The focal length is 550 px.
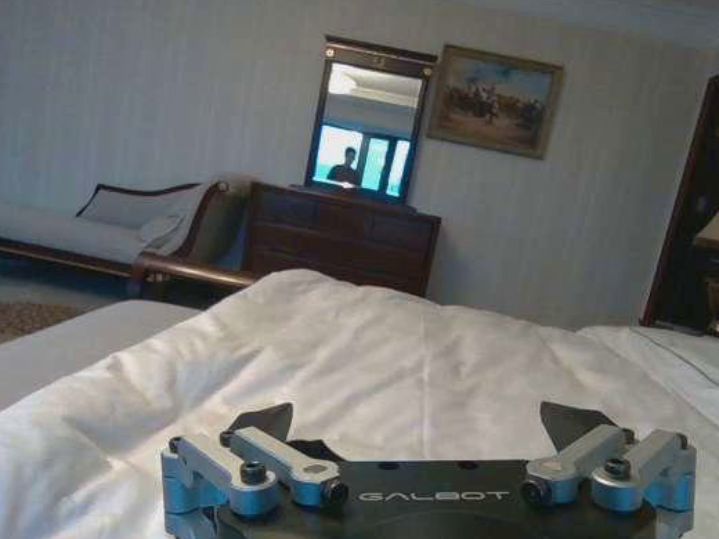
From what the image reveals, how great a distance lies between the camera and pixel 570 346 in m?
1.469

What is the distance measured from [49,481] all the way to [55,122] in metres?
4.046

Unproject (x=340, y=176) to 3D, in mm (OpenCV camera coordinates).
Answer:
(-125, -632, 3743)

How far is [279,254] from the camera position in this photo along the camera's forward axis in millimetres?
3385

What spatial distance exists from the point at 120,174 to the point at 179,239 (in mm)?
1052

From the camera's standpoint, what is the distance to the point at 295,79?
146.35 inches

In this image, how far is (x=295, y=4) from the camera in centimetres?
366.1

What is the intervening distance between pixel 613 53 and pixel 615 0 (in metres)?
0.324

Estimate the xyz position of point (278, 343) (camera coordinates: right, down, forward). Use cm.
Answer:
(-14.9, 13.7, 101.4)

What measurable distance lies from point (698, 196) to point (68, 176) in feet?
13.962

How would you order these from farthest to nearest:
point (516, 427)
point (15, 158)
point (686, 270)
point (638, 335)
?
1. point (15, 158)
2. point (686, 270)
3. point (638, 335)
4. point (516, 427)

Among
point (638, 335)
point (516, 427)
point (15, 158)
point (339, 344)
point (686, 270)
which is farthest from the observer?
point (15, 158)

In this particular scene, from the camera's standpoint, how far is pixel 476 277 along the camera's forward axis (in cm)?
377.3

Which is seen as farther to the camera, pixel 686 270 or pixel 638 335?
pixel 686 270

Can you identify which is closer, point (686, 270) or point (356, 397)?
point (356, 397)

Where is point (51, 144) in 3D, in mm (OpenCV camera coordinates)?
(-2133, -867, 3910)

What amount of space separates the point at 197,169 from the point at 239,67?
2.449ft

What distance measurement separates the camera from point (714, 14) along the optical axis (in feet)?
11.195

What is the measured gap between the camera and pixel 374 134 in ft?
12.123

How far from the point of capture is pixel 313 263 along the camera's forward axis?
132.77 inches

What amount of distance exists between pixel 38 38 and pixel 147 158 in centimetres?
106.3

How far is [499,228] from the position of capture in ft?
12.206

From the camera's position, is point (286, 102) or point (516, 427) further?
point (286, 102)
